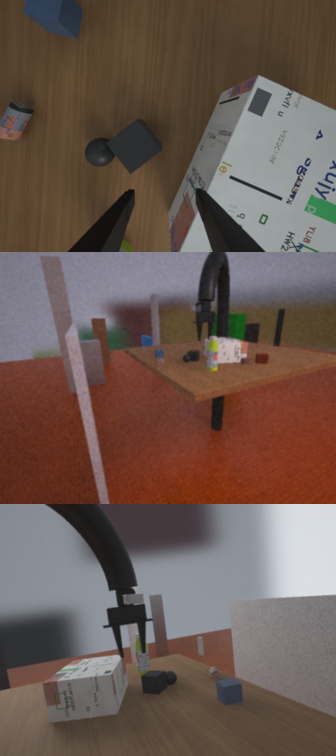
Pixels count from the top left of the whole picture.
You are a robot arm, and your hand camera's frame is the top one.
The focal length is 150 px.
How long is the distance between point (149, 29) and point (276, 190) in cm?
25.7

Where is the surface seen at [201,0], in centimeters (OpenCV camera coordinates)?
(5.1, -18.8, 23.0)

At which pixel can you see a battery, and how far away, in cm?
[15,120], 20.7 cm

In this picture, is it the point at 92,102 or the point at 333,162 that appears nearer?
the point at 333,162

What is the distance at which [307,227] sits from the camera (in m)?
0.148

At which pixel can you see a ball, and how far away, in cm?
(98, 153), 19.5 cm

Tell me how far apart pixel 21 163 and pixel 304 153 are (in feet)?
1.188

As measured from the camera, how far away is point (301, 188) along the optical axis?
147mm

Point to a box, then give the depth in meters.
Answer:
[264, 171], 0.145 meters

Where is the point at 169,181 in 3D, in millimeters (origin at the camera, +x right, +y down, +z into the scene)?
(2, 85, 238)

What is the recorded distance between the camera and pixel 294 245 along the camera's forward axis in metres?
0.148

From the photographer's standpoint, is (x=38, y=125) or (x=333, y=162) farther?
(x=38, y=125)

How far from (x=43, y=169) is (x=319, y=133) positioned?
0.348 meters

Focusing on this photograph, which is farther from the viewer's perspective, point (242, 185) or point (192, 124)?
point (192, 124)

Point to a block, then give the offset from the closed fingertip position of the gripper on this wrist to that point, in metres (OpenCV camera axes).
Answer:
(56,16), offset (-0.132, -0.195, 0.049)

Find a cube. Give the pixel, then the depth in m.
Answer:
(135, 145), 0.186 m

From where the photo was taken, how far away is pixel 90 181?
235mm

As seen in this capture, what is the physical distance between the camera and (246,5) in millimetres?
232

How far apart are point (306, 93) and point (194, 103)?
0.174 meters

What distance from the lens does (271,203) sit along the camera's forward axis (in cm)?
14.6

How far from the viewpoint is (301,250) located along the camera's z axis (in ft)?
0.488

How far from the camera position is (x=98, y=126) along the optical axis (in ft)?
0.763
